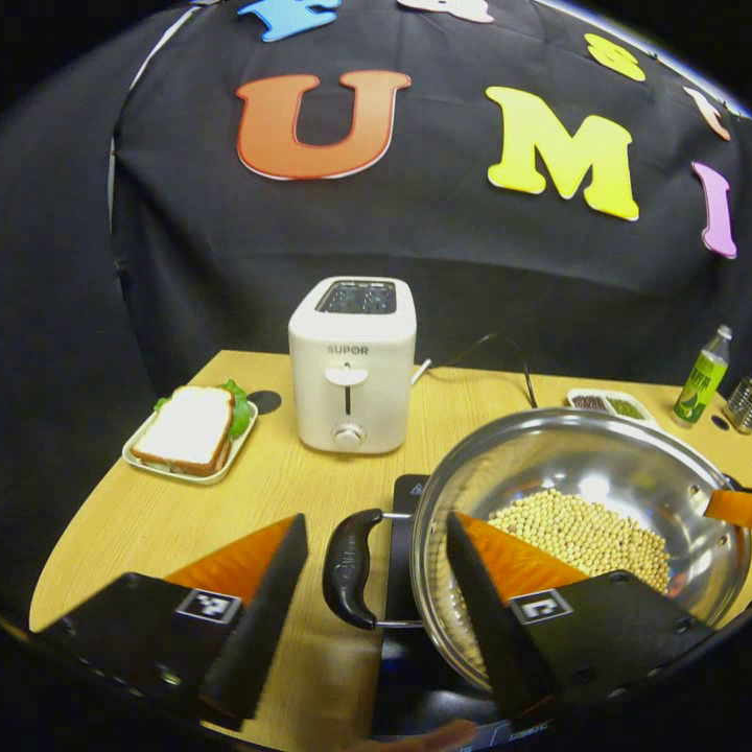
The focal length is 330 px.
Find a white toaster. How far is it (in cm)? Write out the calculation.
Pixel: (352, 366)
Opposite edges: (290, 365), (414, 365)
Span in pixels = 414 - 290 = 124 px
Real span ≈ 11.6 cm
Depth = focal length * real span / span in pixels = 330 * 11.6 / 124 = 30.9 cm
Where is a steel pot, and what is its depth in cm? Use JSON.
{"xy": [608, 470], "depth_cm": 22.1}
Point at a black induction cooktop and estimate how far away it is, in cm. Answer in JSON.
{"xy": [404, 499], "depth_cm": 25.5}
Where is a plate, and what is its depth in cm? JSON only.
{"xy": [206, 479], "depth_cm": 27.7}
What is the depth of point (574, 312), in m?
0.623
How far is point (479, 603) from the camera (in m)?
0.084
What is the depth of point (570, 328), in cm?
64.2
